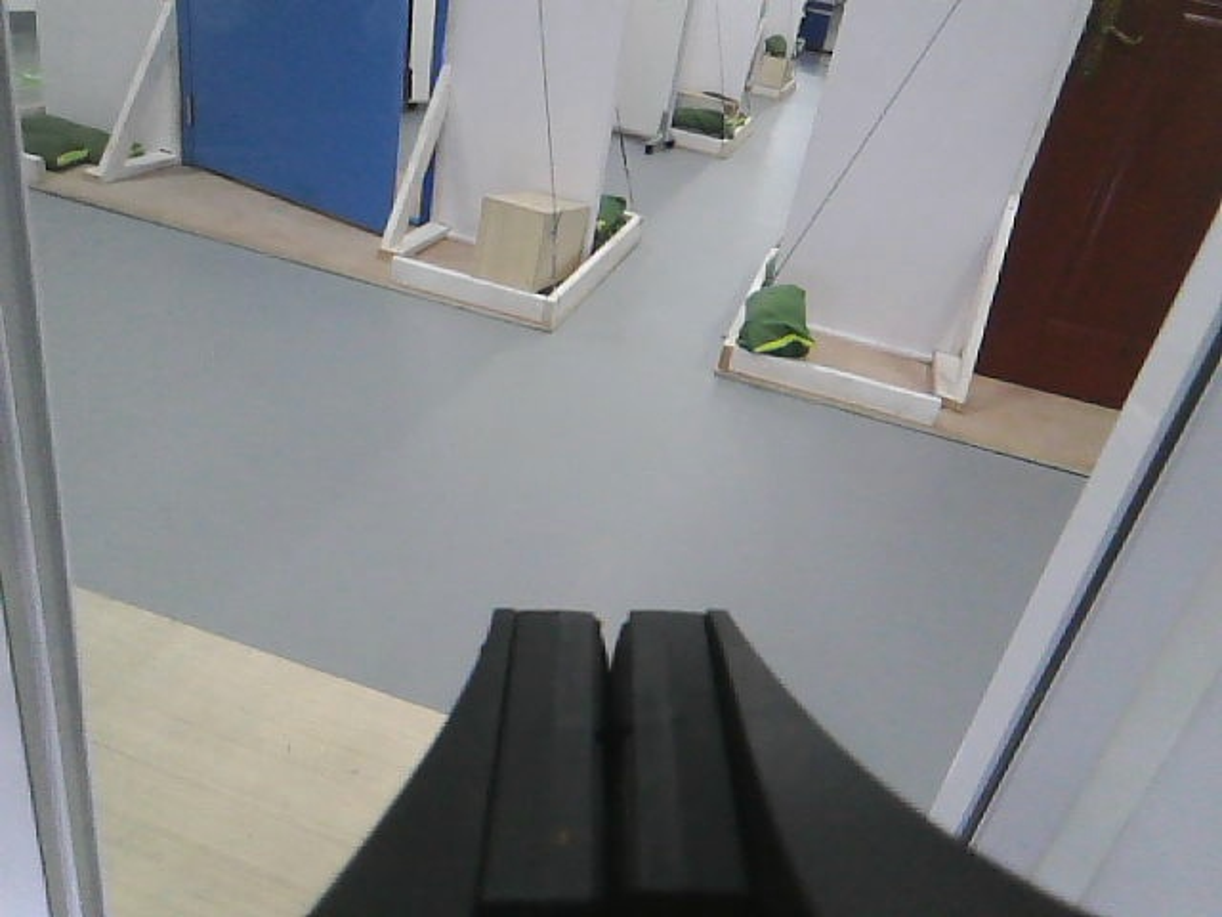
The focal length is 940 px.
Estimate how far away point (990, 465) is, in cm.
246.2
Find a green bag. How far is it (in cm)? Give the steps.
Pixel: (774, 325)
Endpoints: (745, 314), (803, 323)
Size in the image = sqrt((803 - 745)^2 + (323 - 314)^2) = 59 px
True size ≈ 16.9 cm
Distance = focal length * true size / size in the image = 940 * 16.9 / 59 = 269.3 cm
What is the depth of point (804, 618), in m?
1.78
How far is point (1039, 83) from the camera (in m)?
2.69
